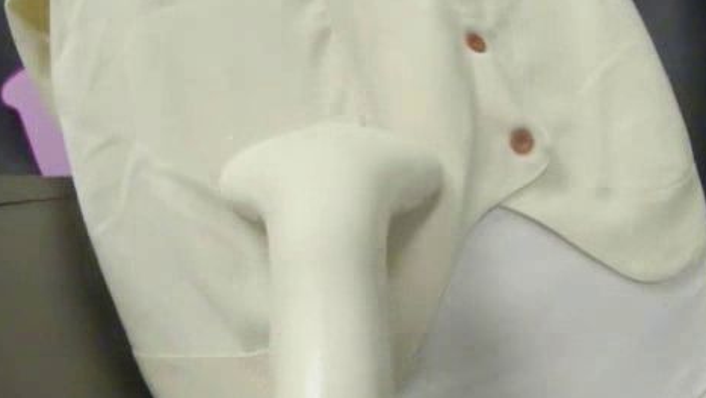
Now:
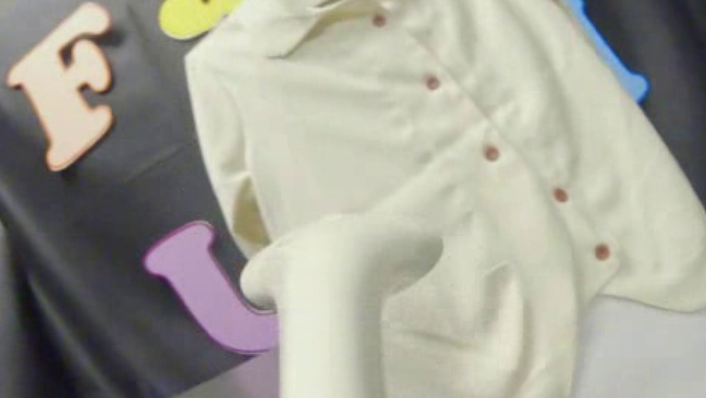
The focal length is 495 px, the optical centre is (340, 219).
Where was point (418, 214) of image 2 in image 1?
[249, 17]
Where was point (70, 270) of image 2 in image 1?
out of view
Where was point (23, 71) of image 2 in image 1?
out of view
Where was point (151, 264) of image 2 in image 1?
[7, 94]
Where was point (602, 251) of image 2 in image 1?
[522, 141]
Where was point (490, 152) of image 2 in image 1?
out of view
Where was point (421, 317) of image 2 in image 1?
[193, 163]
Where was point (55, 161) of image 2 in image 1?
out of view
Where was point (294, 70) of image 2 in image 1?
out of view
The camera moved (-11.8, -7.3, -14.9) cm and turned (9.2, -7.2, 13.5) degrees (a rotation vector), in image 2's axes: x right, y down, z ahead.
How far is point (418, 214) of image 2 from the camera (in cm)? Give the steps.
Match in image 1: (249, 17)
Lens distortion: too large to triangulate
Depth ≈ 44.0 cm
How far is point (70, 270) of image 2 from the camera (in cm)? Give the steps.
Match in image 1: out of view, so can't triangulate
Depth ≈ 80.7 cm
